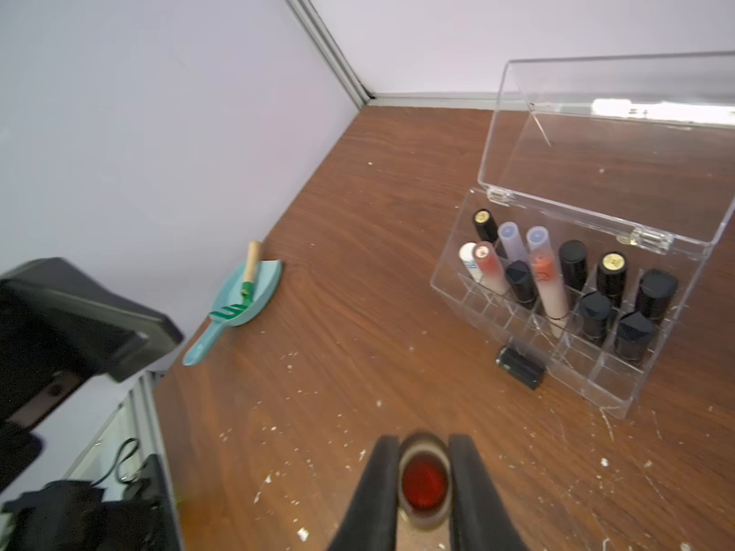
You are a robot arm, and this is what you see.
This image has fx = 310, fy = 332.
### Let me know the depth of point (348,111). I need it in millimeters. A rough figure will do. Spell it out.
Seven hundred thirty-four millimetres.

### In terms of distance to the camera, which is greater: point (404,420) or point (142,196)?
Point (142,196).

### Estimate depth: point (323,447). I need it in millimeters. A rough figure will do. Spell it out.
Three hundred seventy-one millimetres.

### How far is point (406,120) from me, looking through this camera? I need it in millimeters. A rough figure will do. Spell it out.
Six hundred twelve millimetres.

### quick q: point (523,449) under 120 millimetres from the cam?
No.

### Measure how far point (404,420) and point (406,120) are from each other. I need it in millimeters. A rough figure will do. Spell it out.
Five hundred twenty-one millimetres.

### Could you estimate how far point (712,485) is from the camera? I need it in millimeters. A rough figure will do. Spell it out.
One hundred seventy-five millimetres.

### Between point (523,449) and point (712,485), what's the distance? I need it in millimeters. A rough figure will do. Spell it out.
One hundred twenty-one millimetres.

